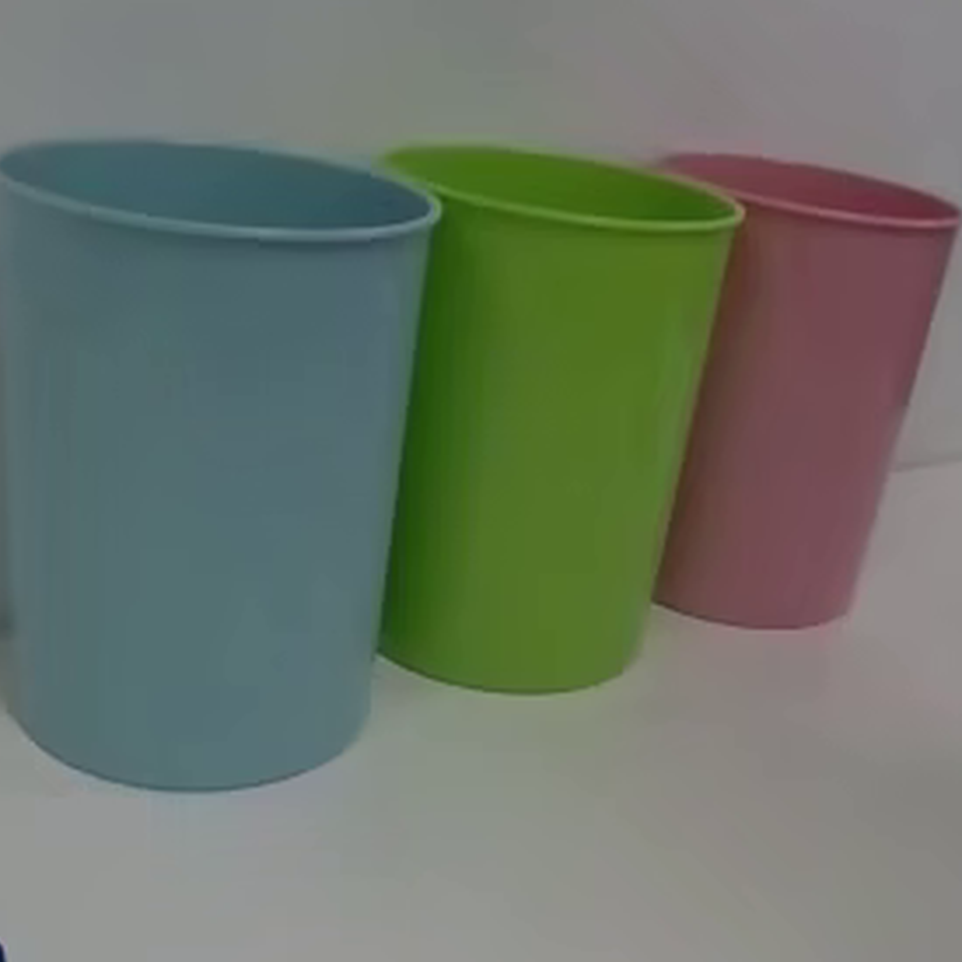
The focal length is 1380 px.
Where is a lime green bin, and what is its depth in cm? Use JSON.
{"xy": [557, 358], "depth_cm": 54.7}
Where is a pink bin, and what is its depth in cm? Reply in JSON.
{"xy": [827, 313], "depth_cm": 63.2}
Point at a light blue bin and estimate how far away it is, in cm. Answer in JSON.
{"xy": [204, 414], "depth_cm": 45.5}
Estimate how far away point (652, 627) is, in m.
0.700
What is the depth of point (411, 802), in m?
0.533
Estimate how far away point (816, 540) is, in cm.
69.5
